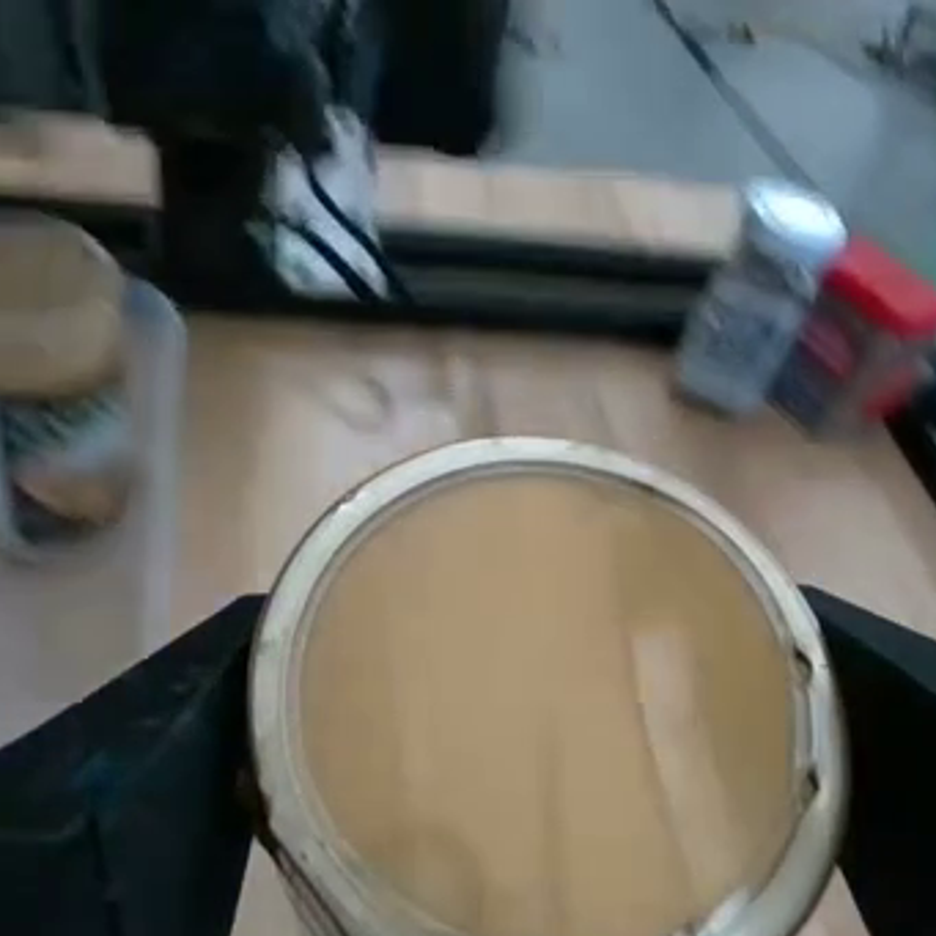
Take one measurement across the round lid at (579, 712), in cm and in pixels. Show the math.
Actual size ~ 5.7 cm
Edge pixels: (248, 712), (838, 712)
Apparent size = 838 - 248 = 590 px
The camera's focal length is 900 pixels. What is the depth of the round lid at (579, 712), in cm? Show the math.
Distance = focal length * actual size / apparent size = 900 * 5.7 / 590 = 8.7 cm
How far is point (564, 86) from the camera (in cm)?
284.9
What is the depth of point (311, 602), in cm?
9.0
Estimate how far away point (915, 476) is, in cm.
46.2
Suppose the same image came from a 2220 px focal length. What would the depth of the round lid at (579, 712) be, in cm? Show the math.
Distance = focal length * actual size / apparent size = 2220 * 5.7 / 590 = 21.4 cm
